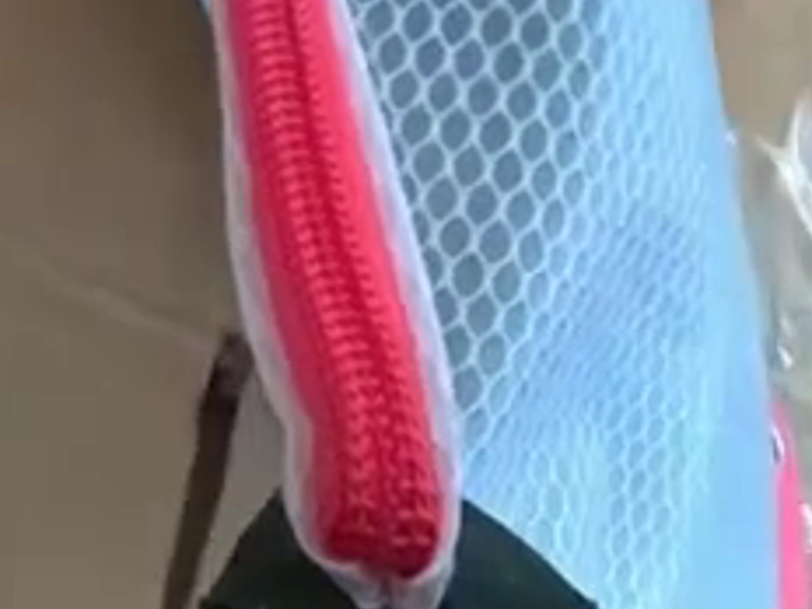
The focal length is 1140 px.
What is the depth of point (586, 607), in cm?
7.8
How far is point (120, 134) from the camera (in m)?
0.207
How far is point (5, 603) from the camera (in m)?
0.180
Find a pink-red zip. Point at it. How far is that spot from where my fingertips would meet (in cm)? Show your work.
Where the fingertips would meet: pixel (369, 546), depth ≈ 10.9 cm
Pink-red zip: pixel (372, 491), depth ≈ 8.5 cm
Ahead = object depth − fingertip depth = 8.5 − 10.9 = -2.4 cm
Right of the fingertips ≈ -0.2 cm
Down from the fingertips ≈ -0.8 cm
Straight-line distance = √(ahead² + right² + down²) = √((-2.4)² + (-0.2)² + (-0.8)²) = 2.5 cm
